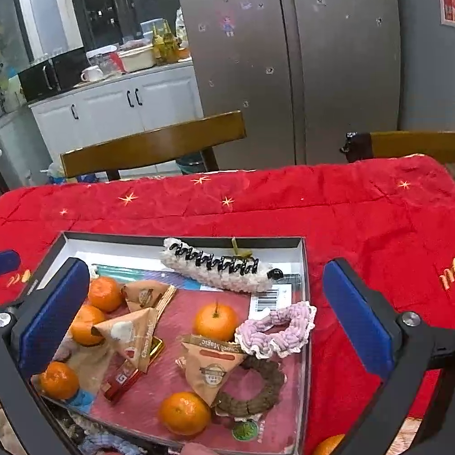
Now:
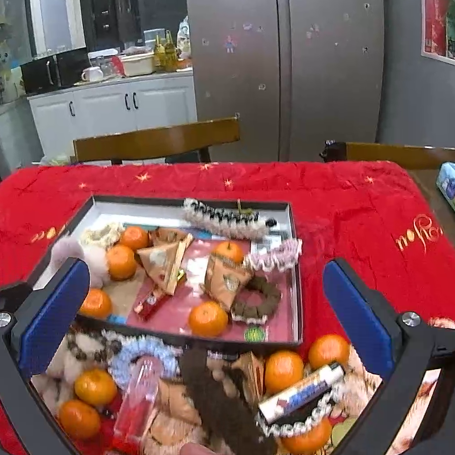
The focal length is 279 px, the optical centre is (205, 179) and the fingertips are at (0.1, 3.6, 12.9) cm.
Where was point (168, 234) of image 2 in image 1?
[139, 293]
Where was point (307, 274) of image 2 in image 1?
[323, 339]
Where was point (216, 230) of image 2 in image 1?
[205, 280]
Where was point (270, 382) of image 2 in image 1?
out of view
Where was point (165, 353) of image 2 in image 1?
[132, 451]
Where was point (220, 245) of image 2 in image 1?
[206, 309]
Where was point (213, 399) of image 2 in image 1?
out of view
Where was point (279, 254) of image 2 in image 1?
[281, 333]
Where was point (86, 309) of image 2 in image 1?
[47, 385]
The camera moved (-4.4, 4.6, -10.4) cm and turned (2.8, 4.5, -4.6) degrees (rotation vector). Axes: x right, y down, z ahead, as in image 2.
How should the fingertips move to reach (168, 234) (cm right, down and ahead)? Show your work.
Match in image 1: (139, 293)
Lens distortion: too large to triangulate
Depth by eye ≈ 33.7 cm
Right of the camera ≈ -4.6 cm
Down from the camera ≈ 6.9 cm
From the fingertips = (right, down, depth) - fingertips = (-4.6, 6.9, 33.7) - (0.1, 3.6, 12.9) = (-4.7, 3.3, 20.8) cm
Would the fingertips close on that exact spot? no
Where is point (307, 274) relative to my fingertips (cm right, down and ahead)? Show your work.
Match in image 1: (323, 339)
Lens distortion: too large to triangulate
Depth by eye ≈ 30.8 cm
Right of the camera ≈ 12.4 cm
Down from the camera ≈ 11.5 cm
From the fingertips = (right, down, depth) - fingertips = (12.4, 11.5, 30.8) - (0.1, 3.6, 12.9) = (12.3, 7.9, 17.9) cm
Would the fingertips close on that exact spot? no
